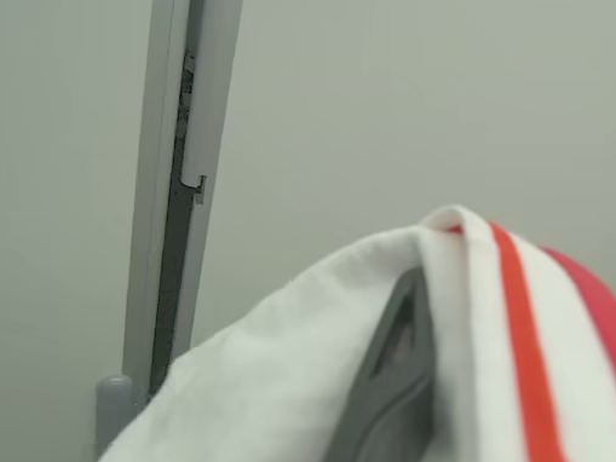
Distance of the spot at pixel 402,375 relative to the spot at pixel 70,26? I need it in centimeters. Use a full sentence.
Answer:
The actual distance between the spot at pixel 70,26 and the spot at pixel 402,375 is close to 59 cm.
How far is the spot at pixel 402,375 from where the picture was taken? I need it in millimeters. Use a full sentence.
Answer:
The spot at pixel 402,375 lies at roughly 77 mm from the camera.
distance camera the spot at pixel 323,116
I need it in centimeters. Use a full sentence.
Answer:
Seen from the camera, the spot at pixel 323,116 lies at a depth of 67 cm.
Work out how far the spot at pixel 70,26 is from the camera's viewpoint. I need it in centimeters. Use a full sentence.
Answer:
In camera coordinates, the spot at pixel 70,26 has a depth of 58 cm.
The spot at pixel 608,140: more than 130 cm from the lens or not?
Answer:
no
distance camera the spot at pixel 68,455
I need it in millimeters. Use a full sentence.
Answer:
In this image, the depth of the spot at pixel 68,455 is roughly 792 mm.
